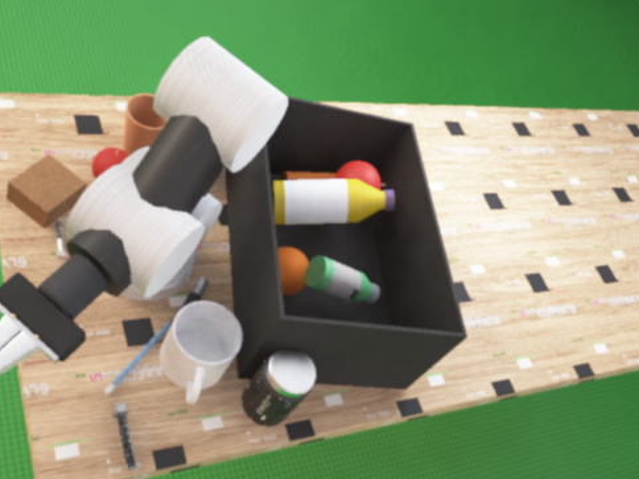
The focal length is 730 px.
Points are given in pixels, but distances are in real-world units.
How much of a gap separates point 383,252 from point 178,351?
42.4 centimetres

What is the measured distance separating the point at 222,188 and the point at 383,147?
0.884 ft

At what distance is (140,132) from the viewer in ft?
3.52

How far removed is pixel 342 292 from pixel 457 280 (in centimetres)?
29.3

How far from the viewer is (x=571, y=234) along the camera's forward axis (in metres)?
1.45

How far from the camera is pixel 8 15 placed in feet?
6.77

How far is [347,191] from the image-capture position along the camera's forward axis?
3.413 ft

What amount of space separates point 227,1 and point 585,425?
173.7 cm

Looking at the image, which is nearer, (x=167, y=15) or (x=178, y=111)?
(x=178, y=111)

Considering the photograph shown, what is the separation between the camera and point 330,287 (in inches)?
40.43

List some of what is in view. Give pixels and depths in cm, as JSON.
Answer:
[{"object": "cup", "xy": [144, 116], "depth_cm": 112.7}, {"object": "mug", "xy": [203, 342], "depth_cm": 99.0}, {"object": "bottle", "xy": [339, 281], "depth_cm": 102.9}, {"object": "pen", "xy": [137, 358], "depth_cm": 93.6}]

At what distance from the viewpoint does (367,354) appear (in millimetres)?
965

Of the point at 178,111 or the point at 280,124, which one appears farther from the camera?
the point at 280,124

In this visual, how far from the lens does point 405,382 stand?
3.469 ft

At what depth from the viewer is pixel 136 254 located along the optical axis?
0.81 m

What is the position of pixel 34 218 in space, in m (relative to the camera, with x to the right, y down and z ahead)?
(-0.389, -0.029, 0.994)

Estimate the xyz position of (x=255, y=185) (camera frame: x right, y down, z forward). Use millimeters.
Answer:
(-89, -75, 1021)
